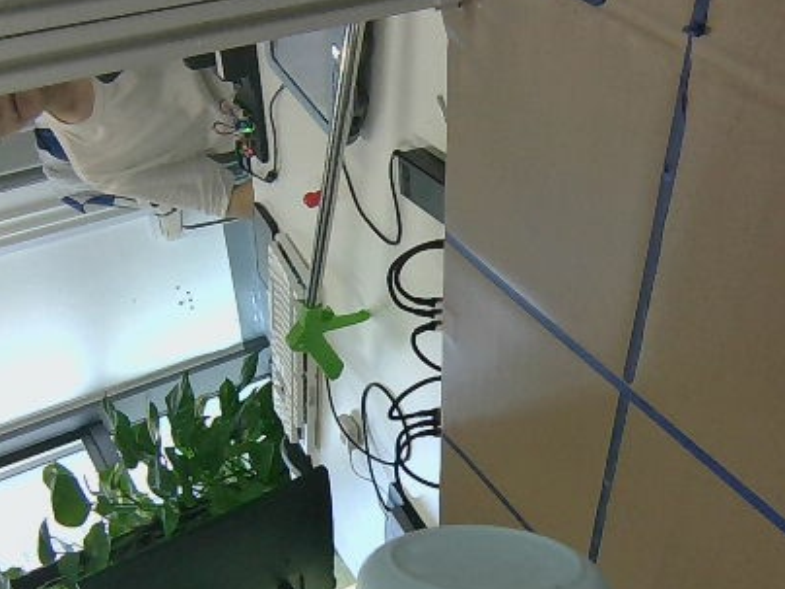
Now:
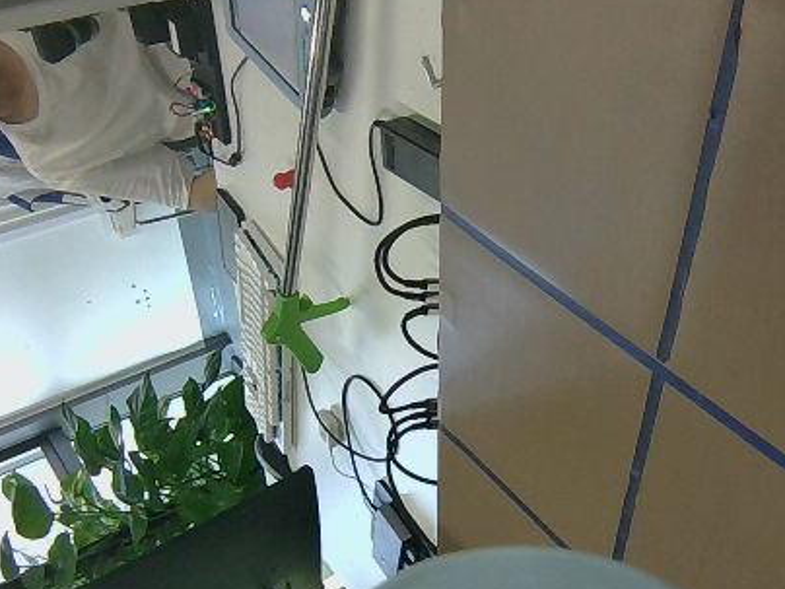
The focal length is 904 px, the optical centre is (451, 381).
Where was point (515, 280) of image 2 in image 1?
[507, 303]
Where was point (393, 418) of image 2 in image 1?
[404, 425]
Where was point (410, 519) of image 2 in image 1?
[420, 522]
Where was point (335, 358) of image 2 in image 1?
[356, 367]
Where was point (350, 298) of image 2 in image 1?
[370, 311]
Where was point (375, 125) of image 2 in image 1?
[395, 154]
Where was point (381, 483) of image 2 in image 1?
[394, 485]
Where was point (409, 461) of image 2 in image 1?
[416, 466]
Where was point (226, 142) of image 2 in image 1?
[263, 161]
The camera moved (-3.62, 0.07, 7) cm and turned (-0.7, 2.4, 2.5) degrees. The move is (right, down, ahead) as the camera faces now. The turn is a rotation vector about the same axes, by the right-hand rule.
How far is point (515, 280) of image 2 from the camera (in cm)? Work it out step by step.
Same point in image 1: (507, 303)
Lens distortion: small
Without the rotation = (507, 303) rotated by (0.7, -2.4, -2.5) degrees = (465, 290)
Parallax in x = 465 - 515 = -50 px
Pixels from centre = 465 - 451 = 14 px
Depth = (focal length * move right - pixels from centre * move ahead) / parallax = (904 * (-3.62) - 14 * 7) / (-50) = (-3272.48 - 98) / (-50) = -3370.48 / (-50) = 67.4 cm
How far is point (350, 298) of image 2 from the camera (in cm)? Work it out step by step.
Same point in image 1: (370, 311)
Lens distortion: small
Without the rotation = (370, 311) rotated by (0.7, -2.4, -2.5) degrees = (328, 304)
Parallax in x = 328 - 350 = -22 px
Pixels from centre = 328 - 451 = -123 px
Depth = (focal length * move right - pixels from centre * move ahead) / parallax = (904 * (-3.62) - (-123) * 7) / (-22) = (-3272.48 - (-861)) / (-22) = -2411.48 / (-22) = 109.6 cm
